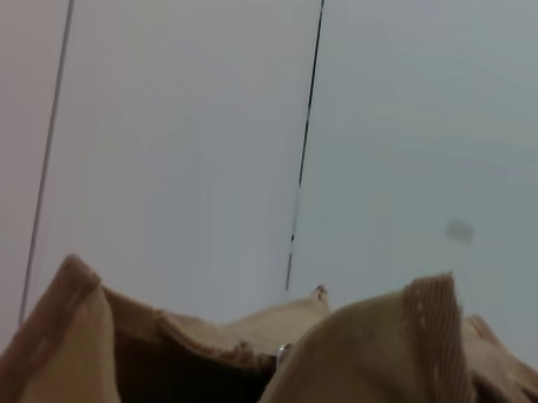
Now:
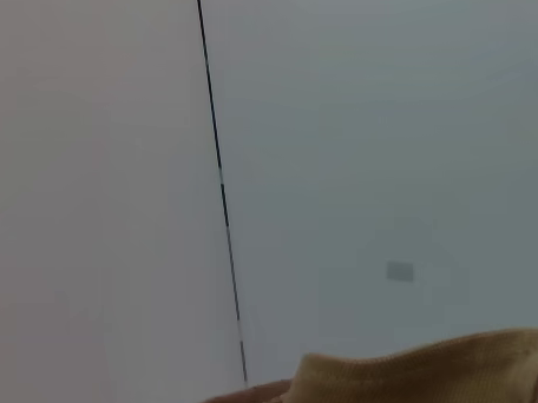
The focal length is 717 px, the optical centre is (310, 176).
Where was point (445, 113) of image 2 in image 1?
out of view
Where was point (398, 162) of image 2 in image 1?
[487, 128]
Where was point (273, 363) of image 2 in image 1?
[315, 281]
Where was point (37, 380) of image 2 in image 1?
[125, 236]
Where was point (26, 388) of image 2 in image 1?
[116, 241]
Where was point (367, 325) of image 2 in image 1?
[414, 271]
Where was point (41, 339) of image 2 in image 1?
[136, 202]
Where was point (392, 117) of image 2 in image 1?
[494, 84]
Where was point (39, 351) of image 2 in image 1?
[132, 212]
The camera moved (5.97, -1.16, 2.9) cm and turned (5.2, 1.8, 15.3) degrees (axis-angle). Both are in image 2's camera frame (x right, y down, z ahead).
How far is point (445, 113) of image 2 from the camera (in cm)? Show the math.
Match in image 1: out of view, so can't triangulate
Depth ≈ 70.0 cm
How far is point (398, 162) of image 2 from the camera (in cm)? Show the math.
Match in image 1: (487, 128)
Lens distortion: small
Without the rotation = (487, 128) rotated by (-5.2, -1.8, -15.3) degrees = (453, 151)
Disparity in x = 453 − 398 = 55 px
Pixels from centre = 453 − 310 = 143 px
Depth = (focal length × move right − pixels from centre × move ahead) ÷ disparity = (717 × 5.97 − 143 × 2.9) ÷ 55 = (4280.49 − 414.7) ÷ 55 = 3865.79 ÷ 55 = 70.3 cm
